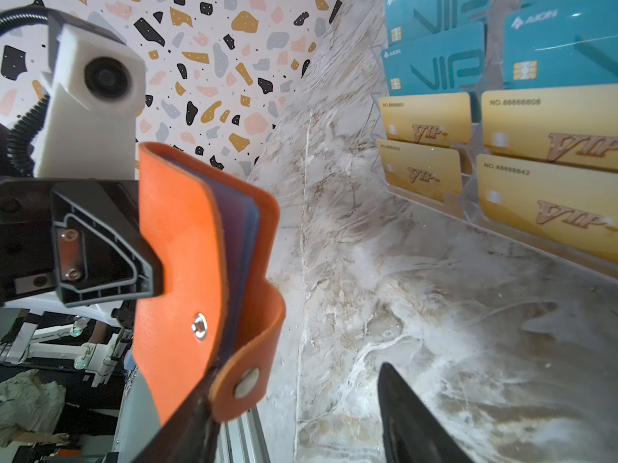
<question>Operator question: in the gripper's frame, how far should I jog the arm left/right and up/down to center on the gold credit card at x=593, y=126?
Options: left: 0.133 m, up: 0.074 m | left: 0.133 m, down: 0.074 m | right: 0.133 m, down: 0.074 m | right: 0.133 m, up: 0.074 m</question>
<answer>right: 0.133 m, up: 0.074 m</answer>
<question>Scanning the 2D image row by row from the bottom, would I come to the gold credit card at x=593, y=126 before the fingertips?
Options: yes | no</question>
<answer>no</answer>
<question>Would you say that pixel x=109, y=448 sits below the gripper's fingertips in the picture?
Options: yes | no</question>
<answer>yes</answer>
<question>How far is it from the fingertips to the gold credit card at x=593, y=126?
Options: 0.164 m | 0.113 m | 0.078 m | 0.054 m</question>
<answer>0.164 m</answer>
